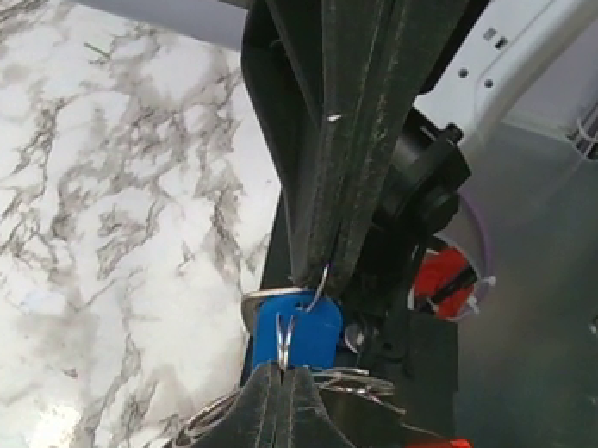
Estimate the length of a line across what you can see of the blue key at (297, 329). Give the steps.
Real size ≈ 2.1 cm
Opposite edges: (256, 329), (342, 331)
Apparent size = √((342 - 256)² + (331 - 329)²) = 86 px
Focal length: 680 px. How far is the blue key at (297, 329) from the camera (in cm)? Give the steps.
Depth = focal length × real size / apparent size = 680 × 2.1 / 86 = 16.6 cm
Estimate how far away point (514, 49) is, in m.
0.433
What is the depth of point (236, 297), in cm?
51.2
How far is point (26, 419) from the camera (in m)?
0.411
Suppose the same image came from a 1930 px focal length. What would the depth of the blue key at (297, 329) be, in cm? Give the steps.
Depth = focal length × real size / apparent size = 1930 × 2.1 / 86 = 47.1 cm
